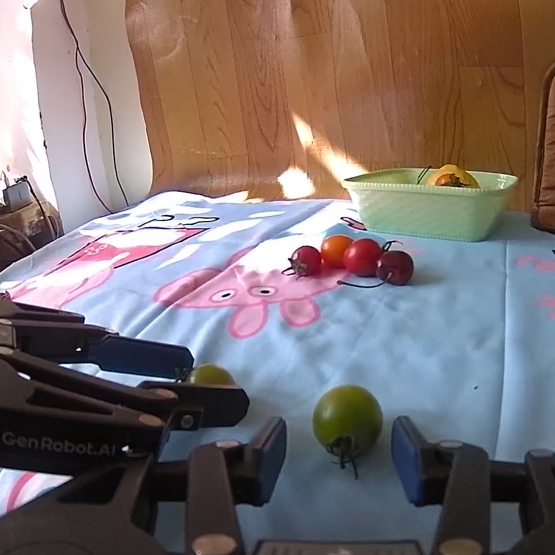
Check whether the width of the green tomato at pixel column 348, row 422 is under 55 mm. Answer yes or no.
yes
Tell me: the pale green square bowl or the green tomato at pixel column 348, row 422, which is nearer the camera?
green tomato
